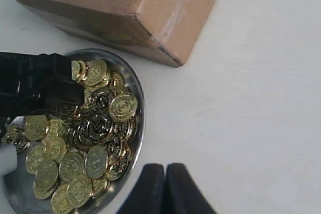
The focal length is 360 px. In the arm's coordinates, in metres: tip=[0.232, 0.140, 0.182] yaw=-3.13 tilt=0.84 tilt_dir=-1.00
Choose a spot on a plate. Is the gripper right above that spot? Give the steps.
Plate: pixel (24, 196)
Spot straight below the gripper: (288, 204)
Offset right in the image ≈ -0.284 m
Offset up in the image ≈ 0.008 m
Image right, in the arm's axes = (cos(yaw), sin(yaw)) = (cos(-3.13), sin(-3.13)) = (-1.000, -0.012)
Image up, in the arm's axes = (-sin(yaw), cos(yaw)) = (0.012, -1.000)
Move = offset right × image right + offset up × image up = -0.284 × (-1.000, -0.012) + 0.008 × (0.012, -1.000) = (0.284, -0.005) m
New position = tip + move = (0.232, 0.140) + (0.284, -0.005) = (0.516, 0.135) m
Distance to move = √(0.284² + (-0.005)²) = 0.284 m
Lined up (within 0.02 m)? 0.284 ≥ 0.02, so no
